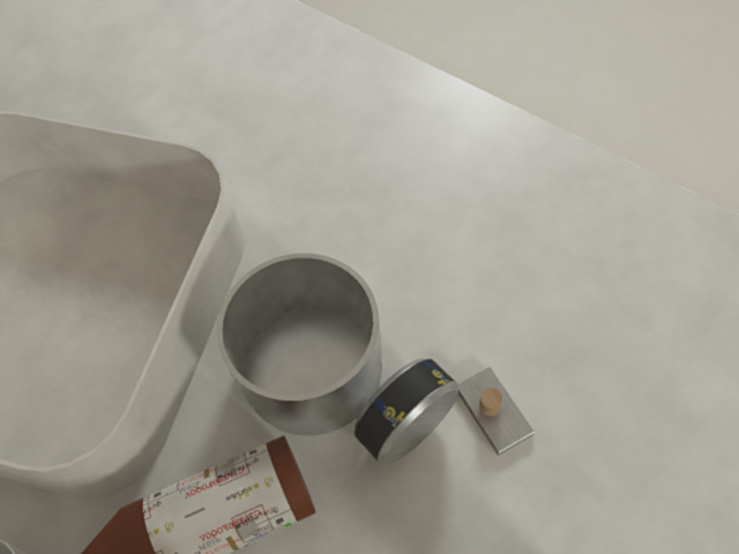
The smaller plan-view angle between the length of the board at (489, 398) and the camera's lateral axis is 61°.
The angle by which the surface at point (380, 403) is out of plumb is 64°.
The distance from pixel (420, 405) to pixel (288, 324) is 7 in.
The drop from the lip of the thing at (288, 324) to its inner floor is 3 in.
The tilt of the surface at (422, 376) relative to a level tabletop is 25°.
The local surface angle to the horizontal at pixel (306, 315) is 0°.
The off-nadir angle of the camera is 30°.
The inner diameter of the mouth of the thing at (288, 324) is 5 in.
